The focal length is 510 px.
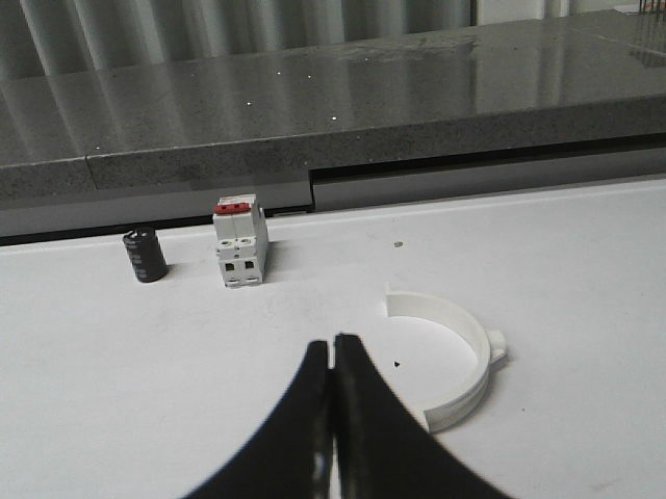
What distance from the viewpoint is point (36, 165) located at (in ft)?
1.754

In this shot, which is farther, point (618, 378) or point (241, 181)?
point (241, 181)

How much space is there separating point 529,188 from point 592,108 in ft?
0.346

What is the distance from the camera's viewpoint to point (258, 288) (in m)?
0.469

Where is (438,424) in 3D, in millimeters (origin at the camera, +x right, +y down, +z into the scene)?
(65, 112, 307)

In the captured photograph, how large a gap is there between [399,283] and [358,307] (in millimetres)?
47

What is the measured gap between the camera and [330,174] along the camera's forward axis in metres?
0.579

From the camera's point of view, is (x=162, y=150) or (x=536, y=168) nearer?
(x=162, y=150)

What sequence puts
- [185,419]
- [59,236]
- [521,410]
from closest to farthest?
[521,410]
[185,419]
[59,236]

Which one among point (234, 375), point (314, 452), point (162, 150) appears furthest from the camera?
point (162, 150)

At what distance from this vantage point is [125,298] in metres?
0.479

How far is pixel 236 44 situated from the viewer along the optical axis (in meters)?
1.011

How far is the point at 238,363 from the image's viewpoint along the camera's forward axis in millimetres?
384

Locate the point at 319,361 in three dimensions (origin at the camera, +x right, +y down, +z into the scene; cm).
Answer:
(-0.2, 2.4, 10.0)

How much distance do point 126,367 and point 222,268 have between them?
0.375ft

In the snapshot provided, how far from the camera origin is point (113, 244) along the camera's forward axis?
22.70 inches

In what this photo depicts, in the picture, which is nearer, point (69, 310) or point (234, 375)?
point (234, 375)

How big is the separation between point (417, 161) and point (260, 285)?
0.762 ft

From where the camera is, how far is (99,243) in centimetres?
58.3

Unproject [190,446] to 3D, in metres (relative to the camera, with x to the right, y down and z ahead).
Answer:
(-0.087, 0.131, 0.322)

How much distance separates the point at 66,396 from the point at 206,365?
0.101 m

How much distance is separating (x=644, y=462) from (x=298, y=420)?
11.03 inches

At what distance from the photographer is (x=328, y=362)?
0.100 meters
